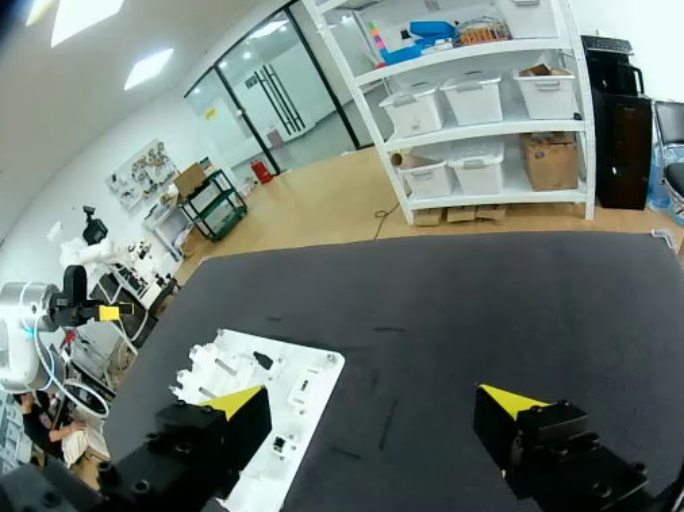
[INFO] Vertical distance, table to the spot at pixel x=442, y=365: 0.000 m
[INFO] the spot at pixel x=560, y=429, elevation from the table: 0.189 m
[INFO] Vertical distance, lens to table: 0.282 m
